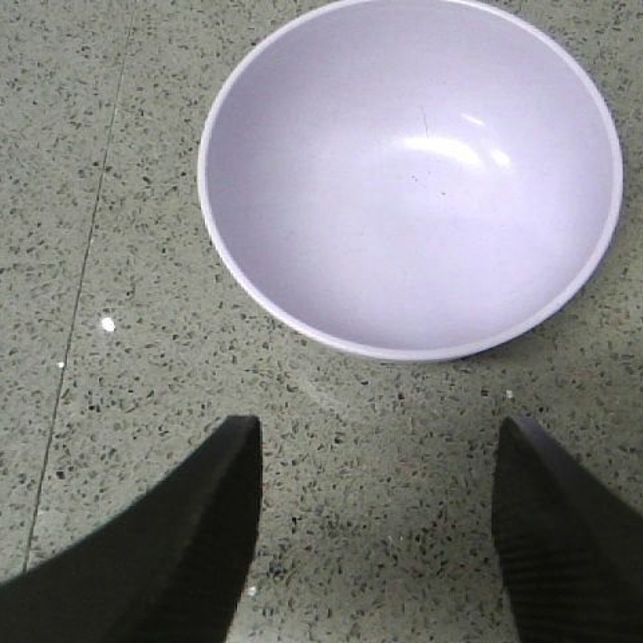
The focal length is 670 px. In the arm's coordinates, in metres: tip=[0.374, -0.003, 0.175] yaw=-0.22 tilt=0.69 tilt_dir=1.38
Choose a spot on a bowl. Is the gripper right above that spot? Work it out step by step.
Bowl: pixel (410, 176)
Going straight down, the gripper lands at: (382, 492)
Error right in the picture ≈ 0.010 m
Error up in the picture ≈ 0.120 m
Picture right, in the arm's axes = (cos(yaw), sin(yaw)) = (cos(-0.22), sin(-0.22)) = (0.976, -0.218)
Picture up, in the arm's axes = (-sin(yaw), cos(yaw)) = (0.218, 0.976)
Move = error right × picture right + error up × picture up = 0.010 × (0.976, -0.218) + 0.120 × (0.218, 0.976) = (0.036, 0.115) m
Goal = tip + move = (0.374, -0.003) + (0.036, 0.115) = (0.410, 0.112) m
Distance to move = √(0.036² + 0.115²) = 0.121 m
Lined up (within 0.02 m)? 0.121 ≥ 0.02, so no
